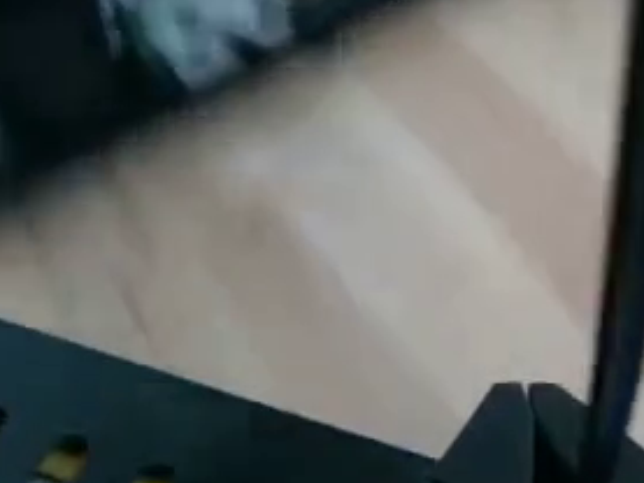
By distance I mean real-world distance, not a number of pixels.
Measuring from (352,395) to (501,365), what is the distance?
44mm

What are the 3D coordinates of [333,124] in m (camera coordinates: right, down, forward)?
(0.005, -0.042, 0.283)

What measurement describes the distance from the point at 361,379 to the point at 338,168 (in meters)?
0.082

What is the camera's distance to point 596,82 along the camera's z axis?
0.267m

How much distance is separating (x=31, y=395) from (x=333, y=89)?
0.189m

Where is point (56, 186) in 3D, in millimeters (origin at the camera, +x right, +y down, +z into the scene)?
(-93, -19, 297)

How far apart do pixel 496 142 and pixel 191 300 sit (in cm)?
11.4

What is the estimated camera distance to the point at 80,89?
0.967 feet

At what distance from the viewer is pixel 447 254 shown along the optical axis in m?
0.238

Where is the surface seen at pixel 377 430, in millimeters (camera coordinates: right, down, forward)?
(16, 53, 210)

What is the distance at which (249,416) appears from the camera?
0.407 ft

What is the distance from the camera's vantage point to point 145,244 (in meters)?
0.269

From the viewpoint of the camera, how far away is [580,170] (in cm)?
24.5

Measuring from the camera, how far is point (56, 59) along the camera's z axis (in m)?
0.287

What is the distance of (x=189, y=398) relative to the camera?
128 mm

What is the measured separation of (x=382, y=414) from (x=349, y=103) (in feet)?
0.408

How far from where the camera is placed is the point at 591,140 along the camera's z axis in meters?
0.252

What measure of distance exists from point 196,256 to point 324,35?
0.109m

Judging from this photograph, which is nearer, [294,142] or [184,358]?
[184,358]

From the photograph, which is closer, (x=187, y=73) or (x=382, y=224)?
(x=382, y=224)
